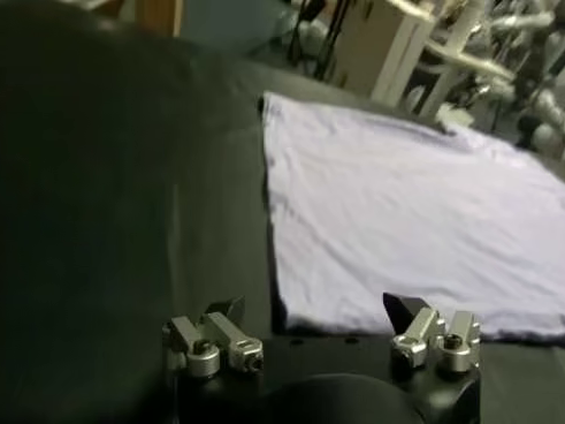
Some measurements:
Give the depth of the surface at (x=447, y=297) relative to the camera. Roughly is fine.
12 inches
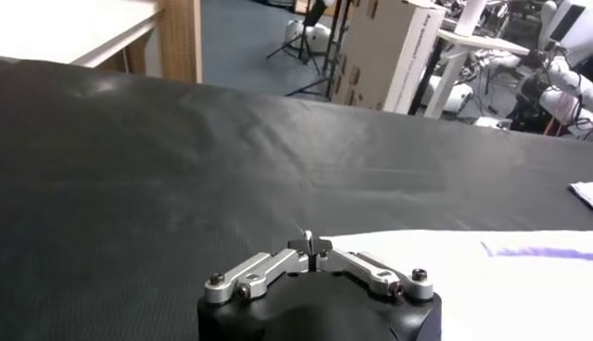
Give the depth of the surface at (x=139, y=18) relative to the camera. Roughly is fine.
28 inches
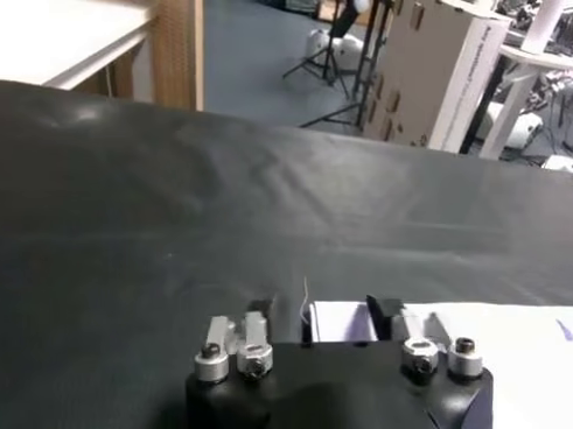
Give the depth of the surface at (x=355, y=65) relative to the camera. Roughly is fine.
133 inches
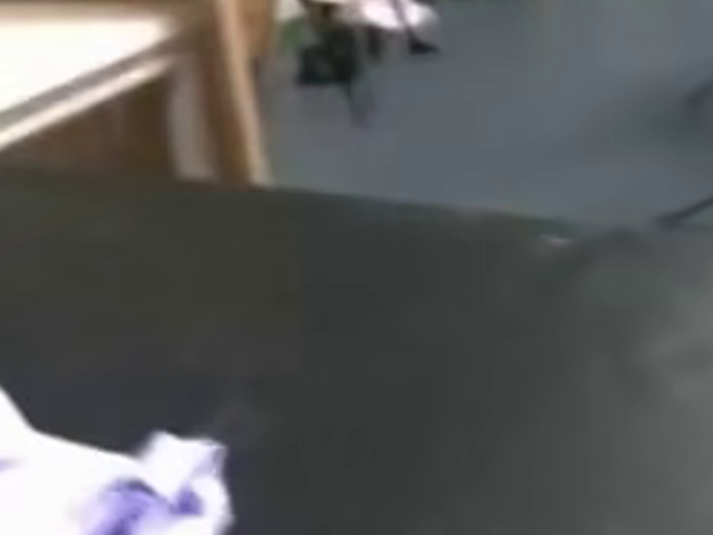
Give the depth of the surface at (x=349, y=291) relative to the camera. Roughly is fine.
20 inches
